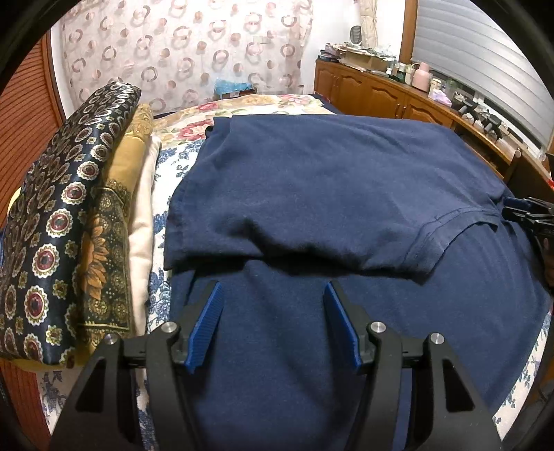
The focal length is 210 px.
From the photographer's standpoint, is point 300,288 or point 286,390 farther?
point 300,288

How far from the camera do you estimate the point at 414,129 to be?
27.0 cm

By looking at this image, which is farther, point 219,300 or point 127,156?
point 127,156

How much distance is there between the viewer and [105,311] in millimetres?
74

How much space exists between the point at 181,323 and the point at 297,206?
4.32 inches

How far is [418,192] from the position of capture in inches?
7.29

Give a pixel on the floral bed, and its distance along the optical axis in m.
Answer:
(249,108), 1.064 m

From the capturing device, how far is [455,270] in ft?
0.430

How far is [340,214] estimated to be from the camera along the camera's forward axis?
153 millimetres

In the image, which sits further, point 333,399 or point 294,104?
point 294,104

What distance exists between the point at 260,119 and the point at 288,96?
4.135ft

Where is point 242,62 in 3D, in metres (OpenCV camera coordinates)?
(-0.286, -1.498, 1.445)

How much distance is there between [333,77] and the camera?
1551 millimetres

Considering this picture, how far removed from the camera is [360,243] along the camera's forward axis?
135mm

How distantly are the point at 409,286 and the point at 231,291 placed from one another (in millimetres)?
121

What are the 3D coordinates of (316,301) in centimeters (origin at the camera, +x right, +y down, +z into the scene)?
(2.5, 4.1, 11.9)

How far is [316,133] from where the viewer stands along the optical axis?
0.726ft

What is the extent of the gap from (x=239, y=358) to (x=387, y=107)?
5.501 feet
